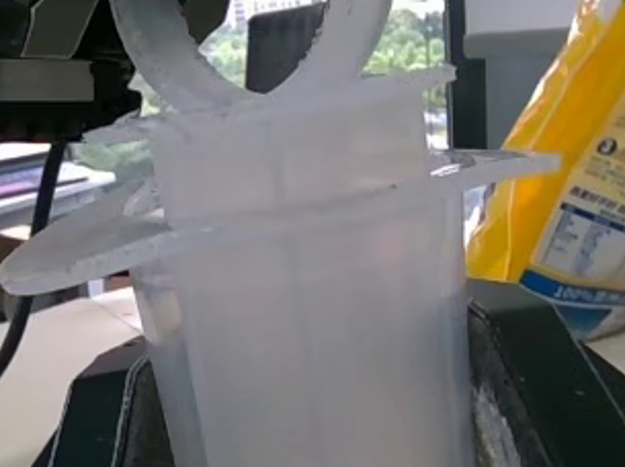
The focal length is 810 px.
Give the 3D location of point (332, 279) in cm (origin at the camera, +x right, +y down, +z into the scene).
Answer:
(0.2, 0.4, 7.4)

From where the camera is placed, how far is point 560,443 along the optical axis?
0.214ft

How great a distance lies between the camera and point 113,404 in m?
0.078

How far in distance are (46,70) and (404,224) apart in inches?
3.05

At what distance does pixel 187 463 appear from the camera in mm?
81

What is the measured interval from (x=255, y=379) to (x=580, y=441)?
29 mm

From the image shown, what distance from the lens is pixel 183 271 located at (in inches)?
3.01

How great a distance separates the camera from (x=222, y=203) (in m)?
0.075

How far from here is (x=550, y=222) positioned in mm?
450

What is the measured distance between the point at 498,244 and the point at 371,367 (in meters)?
0.396

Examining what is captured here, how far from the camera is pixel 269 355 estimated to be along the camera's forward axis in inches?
2.94

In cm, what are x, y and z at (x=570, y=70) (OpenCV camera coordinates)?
(13.0, -8.2, 43.3)

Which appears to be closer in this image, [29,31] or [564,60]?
[29,31]

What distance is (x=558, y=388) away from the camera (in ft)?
0.235

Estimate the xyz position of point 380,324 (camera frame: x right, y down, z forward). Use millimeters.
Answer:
(6, 8, 75)

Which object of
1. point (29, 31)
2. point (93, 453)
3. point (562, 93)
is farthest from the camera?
point (562, 93)

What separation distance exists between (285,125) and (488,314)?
1.14 inches

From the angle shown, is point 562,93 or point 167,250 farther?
point 562,93

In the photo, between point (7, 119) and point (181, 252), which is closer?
point (181, 252)

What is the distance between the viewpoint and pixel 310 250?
2.87 inches

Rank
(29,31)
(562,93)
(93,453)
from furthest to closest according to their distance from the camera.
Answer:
(562,93) > (29,31) > (93,453)

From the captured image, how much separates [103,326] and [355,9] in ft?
1.560

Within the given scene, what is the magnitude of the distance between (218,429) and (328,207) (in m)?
0.024
